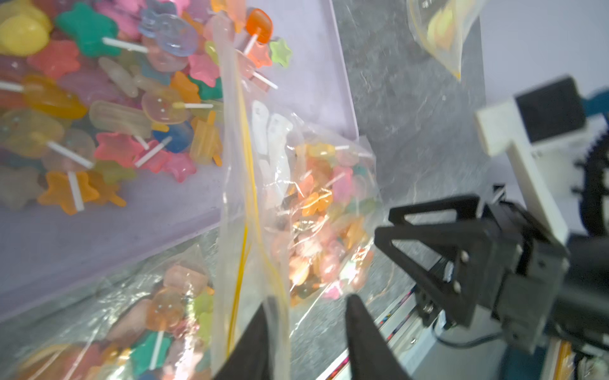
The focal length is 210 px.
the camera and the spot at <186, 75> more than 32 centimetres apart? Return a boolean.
false
